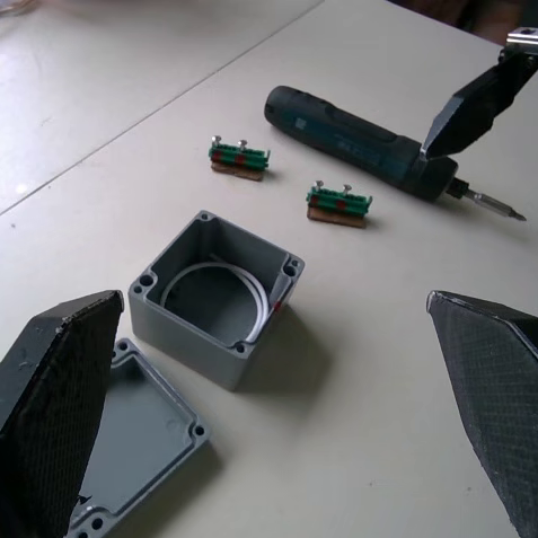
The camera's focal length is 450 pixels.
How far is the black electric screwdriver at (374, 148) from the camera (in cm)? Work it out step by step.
Physical size ≈ 24.2 cm
Edges: (267, 98), (522, 219)
Size in the image = √((522 - 267)² + (219 - 98)²) = 282 px
Distance = focal length × physical size / size in the image = 450 × 24.2 / 282 = 38.6 cm
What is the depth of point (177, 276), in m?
0.275
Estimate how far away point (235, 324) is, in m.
0.272
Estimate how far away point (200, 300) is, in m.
0.278
